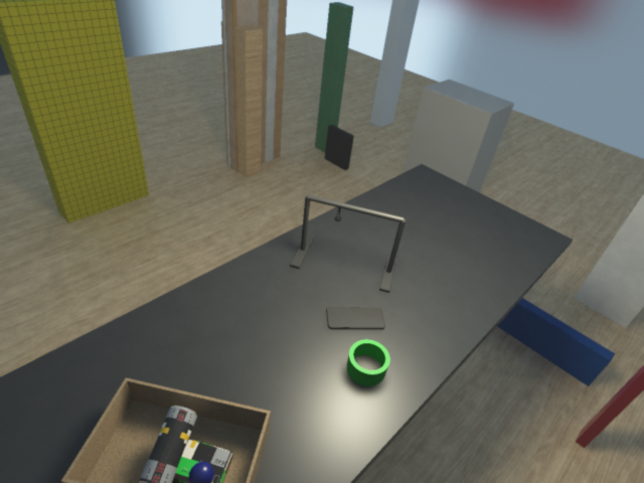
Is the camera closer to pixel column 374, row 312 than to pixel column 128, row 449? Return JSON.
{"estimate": false}
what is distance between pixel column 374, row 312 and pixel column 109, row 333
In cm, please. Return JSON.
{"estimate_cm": 66.4}
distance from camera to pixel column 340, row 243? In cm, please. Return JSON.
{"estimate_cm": 139.0}
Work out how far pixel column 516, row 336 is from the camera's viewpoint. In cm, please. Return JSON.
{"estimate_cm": 213.8}
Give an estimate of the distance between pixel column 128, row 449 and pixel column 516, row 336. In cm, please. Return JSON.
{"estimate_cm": 187.0}
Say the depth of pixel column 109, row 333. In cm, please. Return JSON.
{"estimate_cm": 103.4}
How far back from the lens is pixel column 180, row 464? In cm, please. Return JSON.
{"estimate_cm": 79.4}
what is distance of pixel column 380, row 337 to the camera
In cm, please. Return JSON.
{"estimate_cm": 110.8}
